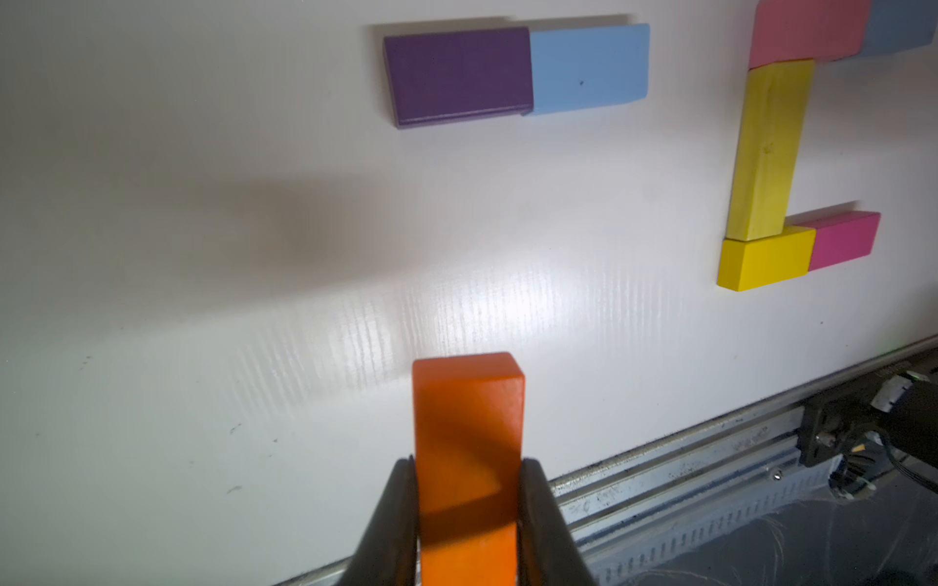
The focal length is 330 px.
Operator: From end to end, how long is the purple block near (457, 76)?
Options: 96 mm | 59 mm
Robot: 59 mm
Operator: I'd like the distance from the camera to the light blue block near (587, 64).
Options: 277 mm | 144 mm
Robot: 144 mm
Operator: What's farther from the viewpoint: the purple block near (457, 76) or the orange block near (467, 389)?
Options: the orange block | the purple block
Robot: the purple block
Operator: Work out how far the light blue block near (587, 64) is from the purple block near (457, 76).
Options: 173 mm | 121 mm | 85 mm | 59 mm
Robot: 59 mm
